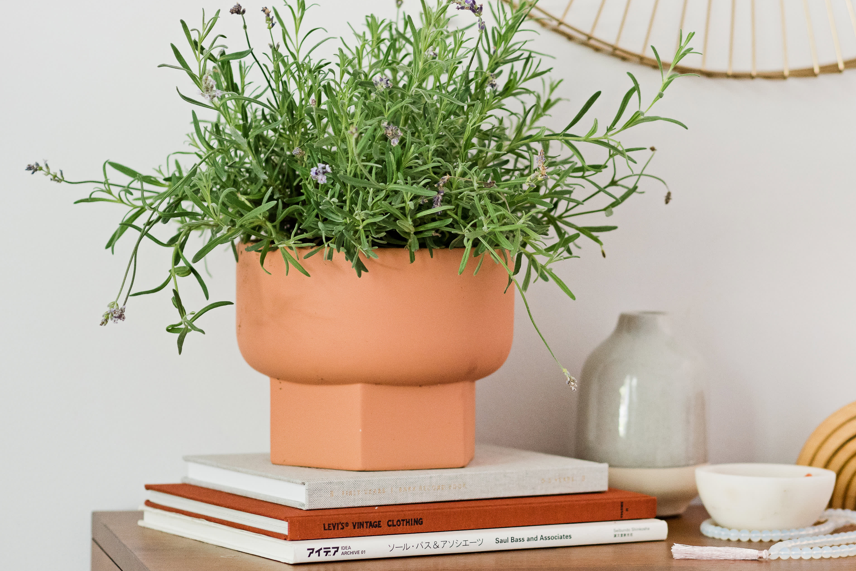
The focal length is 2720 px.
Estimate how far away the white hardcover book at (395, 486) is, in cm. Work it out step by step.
Opposite edges: (185, 481), (609, 468)
Real span ≈ 32.6 cm
Span in the image = √((609 - 185)² + (481 - 468)²) = 424 px
Distance = focal length · real span / span in the image = 2720 · 32.6 / 424 = 209.1 cm
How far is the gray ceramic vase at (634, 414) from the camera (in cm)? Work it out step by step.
Opposite edges: (658, 311), (658, 516)
Real span ≈ 16.8 cm
Span in the image = 516 - 311 = 205 px
Distance = focal length · real span / span in the image = 2720 · 16.8 / 205 = 222.9 cm
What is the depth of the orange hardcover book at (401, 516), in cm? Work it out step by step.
Opposite edges: (158, 506), (654, 513)
Real span ≈ 37.7 cm
Span in the image = √((654 - 158)² + (513 - 506)²) = 496 px
Distance = focal length · real span / span in the image = 2720 · 37.7 / 496 = 206.7 cm
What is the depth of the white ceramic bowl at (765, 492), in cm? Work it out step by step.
Opposite edges: (697, 487), (833, 487)
Real span ≈ 10.8 cm
Span in the image = 833 - 697 = 136 px
Distance = focal length · real span / span in the image = 2720 · 10.8 / 136 = 216.0 cm
